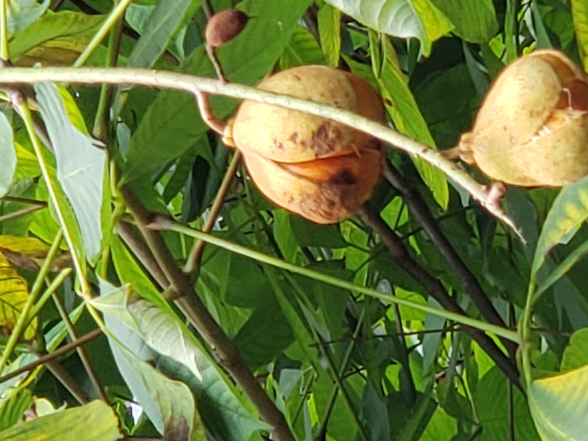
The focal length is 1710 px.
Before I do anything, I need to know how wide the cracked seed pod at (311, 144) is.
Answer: Looks like 38 mm.
